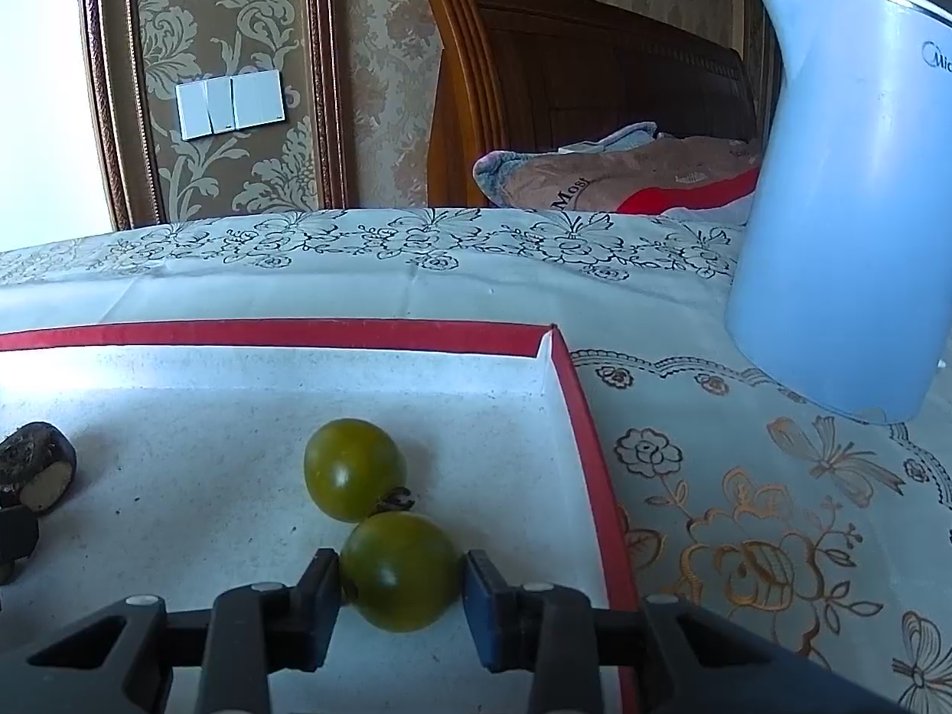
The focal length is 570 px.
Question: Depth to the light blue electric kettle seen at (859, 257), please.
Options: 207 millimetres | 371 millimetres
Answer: 207 millimetres

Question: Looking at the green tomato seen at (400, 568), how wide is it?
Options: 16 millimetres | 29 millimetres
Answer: 29 millimetres

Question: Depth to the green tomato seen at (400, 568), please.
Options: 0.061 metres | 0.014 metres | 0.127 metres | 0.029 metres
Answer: 0.127 metres

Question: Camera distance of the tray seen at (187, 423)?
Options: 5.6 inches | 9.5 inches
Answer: 9.5 inches

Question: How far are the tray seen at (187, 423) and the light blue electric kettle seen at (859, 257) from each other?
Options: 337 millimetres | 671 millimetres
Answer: 337 millimetres

